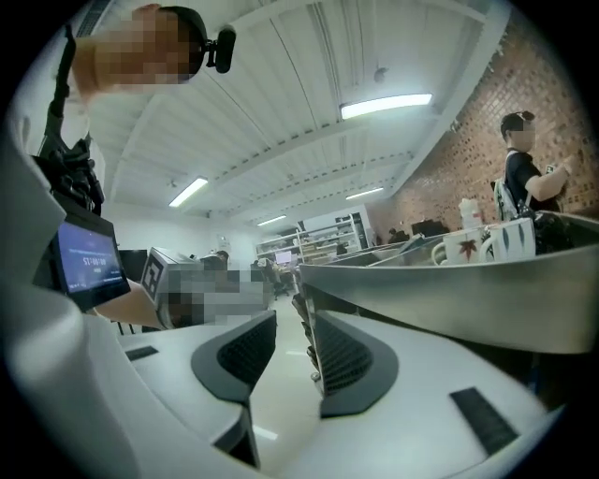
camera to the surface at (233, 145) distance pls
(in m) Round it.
Around 1.7 m.
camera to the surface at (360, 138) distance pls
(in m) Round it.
Around 2.0 m.
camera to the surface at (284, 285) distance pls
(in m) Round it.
Around 4.0 m.
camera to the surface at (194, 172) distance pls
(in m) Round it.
Around 2.0 m.
